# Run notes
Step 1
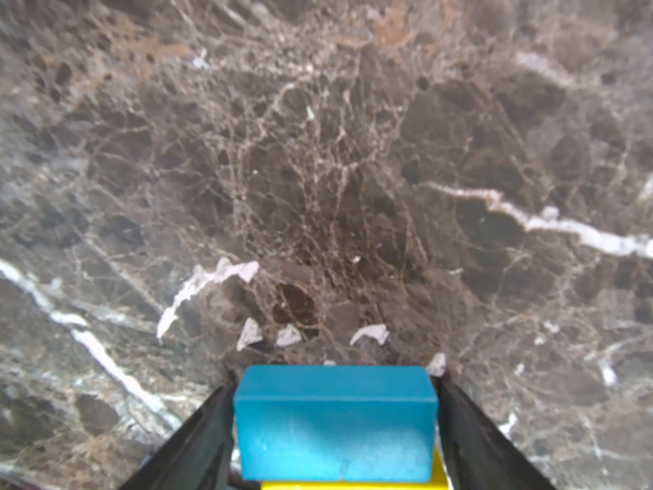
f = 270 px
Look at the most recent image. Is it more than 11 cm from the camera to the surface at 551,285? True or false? false
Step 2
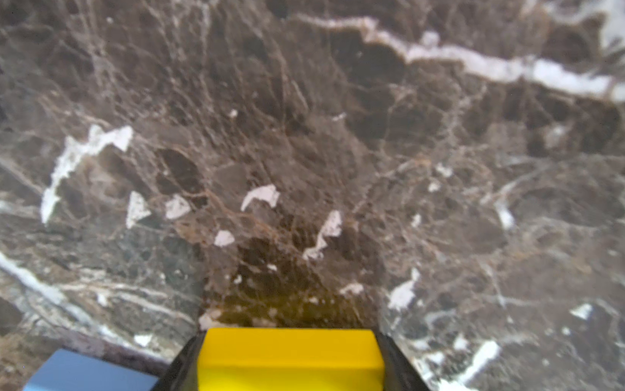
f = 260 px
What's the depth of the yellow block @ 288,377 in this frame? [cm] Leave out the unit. 7.8
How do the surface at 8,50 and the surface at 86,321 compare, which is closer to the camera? surface at 8,50
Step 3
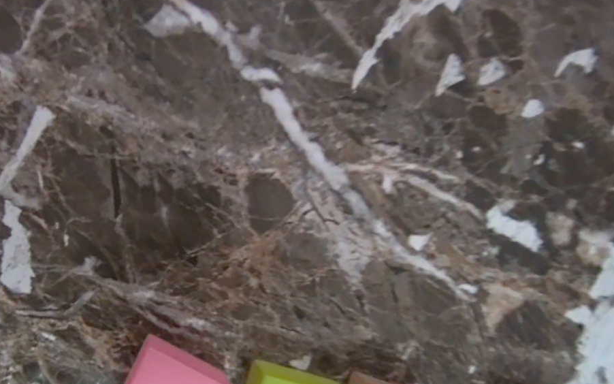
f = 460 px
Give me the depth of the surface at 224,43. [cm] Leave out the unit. 14.7
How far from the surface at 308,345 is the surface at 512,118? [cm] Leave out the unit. 9.2
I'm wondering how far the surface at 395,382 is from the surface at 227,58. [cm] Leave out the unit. 11.3
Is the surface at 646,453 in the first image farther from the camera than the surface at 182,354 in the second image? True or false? true
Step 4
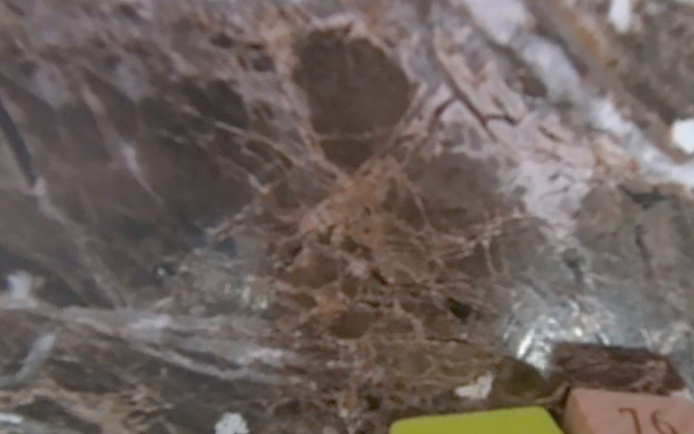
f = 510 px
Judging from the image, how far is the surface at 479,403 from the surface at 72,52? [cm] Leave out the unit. 8.0
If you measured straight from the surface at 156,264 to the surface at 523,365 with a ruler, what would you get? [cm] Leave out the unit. 6.4
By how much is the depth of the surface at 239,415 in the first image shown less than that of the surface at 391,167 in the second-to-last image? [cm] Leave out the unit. 8.0
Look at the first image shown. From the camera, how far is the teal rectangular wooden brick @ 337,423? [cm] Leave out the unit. 8.2
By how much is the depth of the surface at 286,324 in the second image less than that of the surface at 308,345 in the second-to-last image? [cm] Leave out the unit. 6.0
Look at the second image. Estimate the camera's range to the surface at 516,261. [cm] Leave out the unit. 9.7
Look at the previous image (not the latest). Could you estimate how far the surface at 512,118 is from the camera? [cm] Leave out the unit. 17.6
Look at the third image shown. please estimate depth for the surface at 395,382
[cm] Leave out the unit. 16.3
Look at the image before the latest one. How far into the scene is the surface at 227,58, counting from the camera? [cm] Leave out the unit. 14.8
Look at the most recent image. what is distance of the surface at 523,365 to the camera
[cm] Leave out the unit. 8.6
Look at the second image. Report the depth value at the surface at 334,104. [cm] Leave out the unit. 7.6
